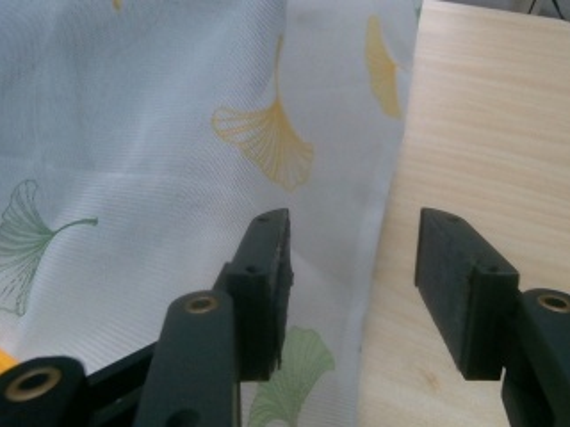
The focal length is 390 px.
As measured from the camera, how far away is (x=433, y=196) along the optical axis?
0.246 metres

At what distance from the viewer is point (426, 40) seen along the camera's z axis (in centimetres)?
35.7

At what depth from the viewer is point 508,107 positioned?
29.3 centimetres

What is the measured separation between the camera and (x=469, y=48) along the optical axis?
34.6cm

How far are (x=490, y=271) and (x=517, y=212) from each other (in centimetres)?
19.7

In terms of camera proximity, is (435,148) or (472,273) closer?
(472,273)

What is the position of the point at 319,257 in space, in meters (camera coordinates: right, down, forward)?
(0.020, 0.024, 0.216)

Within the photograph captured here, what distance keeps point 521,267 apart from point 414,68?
201 mm

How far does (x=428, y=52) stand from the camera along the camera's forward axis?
34.5 cm

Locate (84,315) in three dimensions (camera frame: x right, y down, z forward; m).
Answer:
(-0.096, 0.049, 0.195)

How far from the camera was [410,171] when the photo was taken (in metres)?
0.259

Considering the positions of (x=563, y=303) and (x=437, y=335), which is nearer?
(x=563, y=303)

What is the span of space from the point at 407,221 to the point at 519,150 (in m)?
0.110

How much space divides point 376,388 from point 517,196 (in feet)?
0.511

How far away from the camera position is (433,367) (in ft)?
0.598

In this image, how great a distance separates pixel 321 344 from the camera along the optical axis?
0.193 meters

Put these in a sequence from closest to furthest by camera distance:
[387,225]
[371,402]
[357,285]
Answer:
[371,402] → [357,285] → [387,225]
